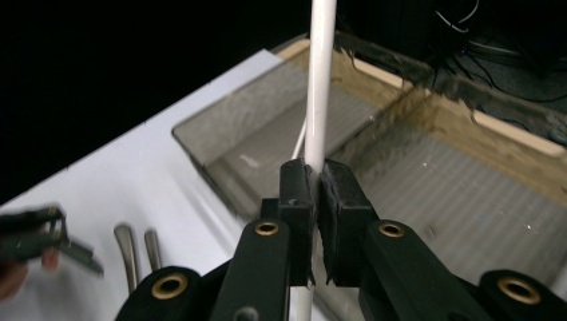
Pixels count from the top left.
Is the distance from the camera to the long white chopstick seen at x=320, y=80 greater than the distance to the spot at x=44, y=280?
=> No.
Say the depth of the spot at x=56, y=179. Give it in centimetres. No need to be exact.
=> 41cm.
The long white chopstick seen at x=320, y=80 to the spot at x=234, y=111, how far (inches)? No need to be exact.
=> 12in.
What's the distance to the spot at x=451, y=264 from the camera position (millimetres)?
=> 259mm.
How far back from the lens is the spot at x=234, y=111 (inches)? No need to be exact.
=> 14in.
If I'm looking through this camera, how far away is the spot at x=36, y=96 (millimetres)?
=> 838mm.
